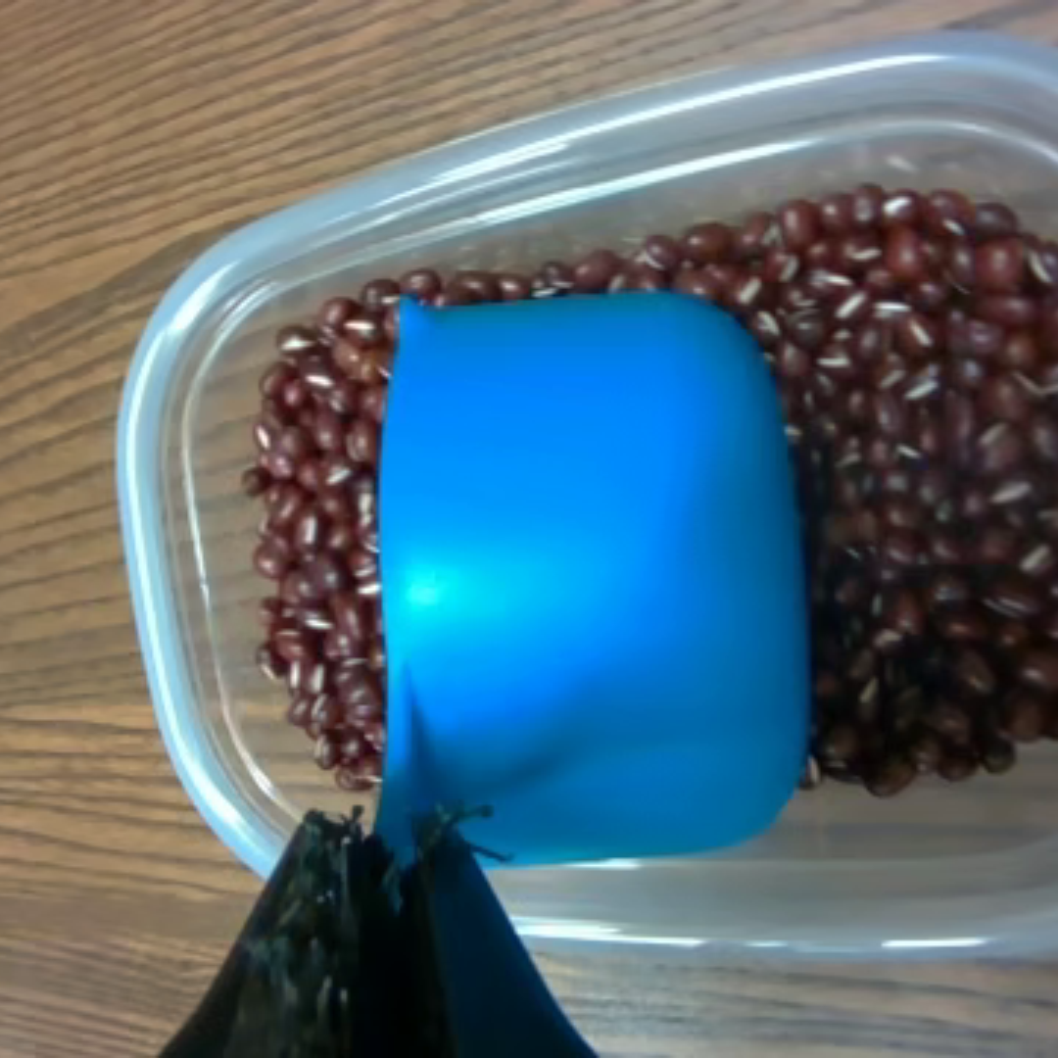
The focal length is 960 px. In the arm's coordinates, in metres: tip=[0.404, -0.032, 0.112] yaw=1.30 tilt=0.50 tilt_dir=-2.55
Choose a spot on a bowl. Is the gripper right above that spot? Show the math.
Bowl: pixel (1015, 865)
Where the gripper would land: (620, 631)
Offset right in the image ≈ 0.062 m
Offset up in the image ≈ -0.012 m
Image right, in the arm's axes = (cos(yaw), sin(yaw)) = (cos(1.30), sin(1.30)) = (0.267, 0.964)
Image up, in the arm's axes = (-sin(yaw), cos(yaw)) = (-0.964, 0.267)
Move = offset right × image right + offset up × image up = 0.062 × (0.267, 0.964) + (-0.012) × (-0.964, 0.267) = (0.028, 0.057) m
Goal = tip + move = (0.404, -0.032) + (0.028, 0.057) = (0.432, 0.025) m
Distance to move = √(0.028² + 0.057²) = 0.064 m
Lined up (within 0.02 m)? 0.064 ≥ 0.02, so no
